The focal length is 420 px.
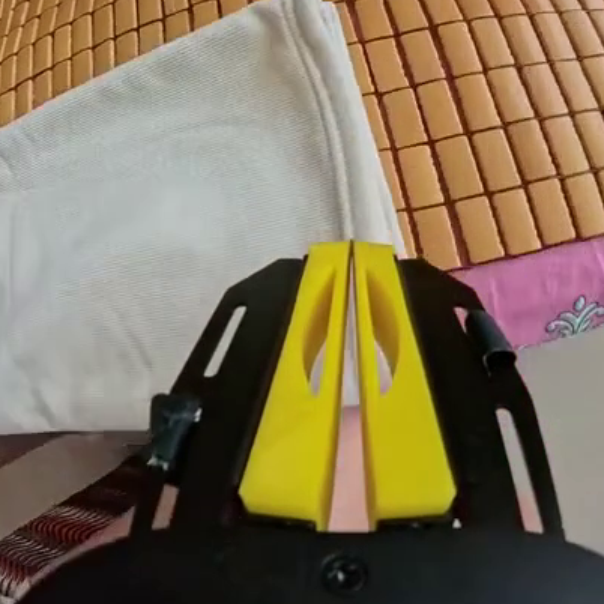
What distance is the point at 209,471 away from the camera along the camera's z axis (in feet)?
0.223

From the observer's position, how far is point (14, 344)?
0.298m

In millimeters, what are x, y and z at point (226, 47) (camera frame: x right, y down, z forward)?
(-53, -163, 242)

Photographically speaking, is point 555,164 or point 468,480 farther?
point 555,164

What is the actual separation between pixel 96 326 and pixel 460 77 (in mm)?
289

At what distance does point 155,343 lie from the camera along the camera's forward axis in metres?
0.265

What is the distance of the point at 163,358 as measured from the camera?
10.39 inches

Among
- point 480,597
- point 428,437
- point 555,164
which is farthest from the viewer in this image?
point 555,164

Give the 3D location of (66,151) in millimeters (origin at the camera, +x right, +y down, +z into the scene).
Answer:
(-182, -108, 283)

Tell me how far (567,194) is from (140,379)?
291 millimetres

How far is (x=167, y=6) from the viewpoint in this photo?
0.273 m

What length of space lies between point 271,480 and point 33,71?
0.410 m

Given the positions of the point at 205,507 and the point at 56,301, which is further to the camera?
the point at 56,301

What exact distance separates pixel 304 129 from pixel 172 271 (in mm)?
119

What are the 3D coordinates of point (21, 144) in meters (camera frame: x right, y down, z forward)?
(-0.229, -0.117, 0.286)

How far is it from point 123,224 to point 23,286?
10.9 centimetres

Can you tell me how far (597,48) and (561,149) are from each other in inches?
3.39

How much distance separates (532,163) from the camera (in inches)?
8.51

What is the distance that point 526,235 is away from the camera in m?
0.218

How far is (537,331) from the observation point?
0.247 metres

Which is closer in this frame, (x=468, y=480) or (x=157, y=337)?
(x=468, y=480)

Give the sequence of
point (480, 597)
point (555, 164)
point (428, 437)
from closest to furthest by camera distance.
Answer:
1. point (480, 597)
2. point (428, 437)
3. point (555, 164)

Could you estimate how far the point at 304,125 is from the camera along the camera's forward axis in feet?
0.784
